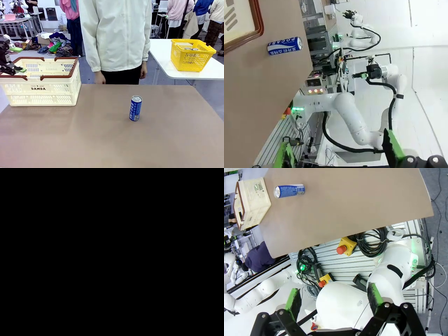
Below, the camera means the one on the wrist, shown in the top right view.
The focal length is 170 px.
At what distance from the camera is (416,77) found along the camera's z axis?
4147 millimetres

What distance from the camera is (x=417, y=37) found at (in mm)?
3609

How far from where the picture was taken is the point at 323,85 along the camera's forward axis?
304.7 cm

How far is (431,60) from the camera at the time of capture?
382.0cm

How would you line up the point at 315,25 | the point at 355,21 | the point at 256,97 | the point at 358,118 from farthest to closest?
the point at 315,25 → the point at 355,21 → the point at 358,118 → the point at 256,97

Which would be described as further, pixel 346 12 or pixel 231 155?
pixel 346 12

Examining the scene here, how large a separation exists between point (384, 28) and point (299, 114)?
3292 millimetres

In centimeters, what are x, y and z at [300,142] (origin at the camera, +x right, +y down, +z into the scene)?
(-24.1, 40.1, 109.1)

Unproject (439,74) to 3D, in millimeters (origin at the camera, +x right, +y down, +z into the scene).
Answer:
(2775, -294, 3955)

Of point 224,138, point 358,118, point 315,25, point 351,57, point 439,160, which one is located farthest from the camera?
point 351,57

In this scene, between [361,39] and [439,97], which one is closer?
[361,39]

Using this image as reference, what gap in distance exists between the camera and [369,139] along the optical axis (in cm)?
95.9

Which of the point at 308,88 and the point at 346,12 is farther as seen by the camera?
the point at 308,88

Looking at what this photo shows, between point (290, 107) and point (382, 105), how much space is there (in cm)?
294.0

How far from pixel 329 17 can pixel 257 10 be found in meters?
2.513

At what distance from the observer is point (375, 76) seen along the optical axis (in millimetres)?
1020

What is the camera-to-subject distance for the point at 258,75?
0.542 m

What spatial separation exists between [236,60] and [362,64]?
3.104 m

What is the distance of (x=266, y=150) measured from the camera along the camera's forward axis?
2.424 ft

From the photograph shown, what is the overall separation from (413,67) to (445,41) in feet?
3.652

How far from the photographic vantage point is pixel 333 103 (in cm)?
99.8

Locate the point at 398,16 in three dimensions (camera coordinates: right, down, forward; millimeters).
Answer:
(1420, -1530, 3436)

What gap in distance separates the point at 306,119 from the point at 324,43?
6.007 feet
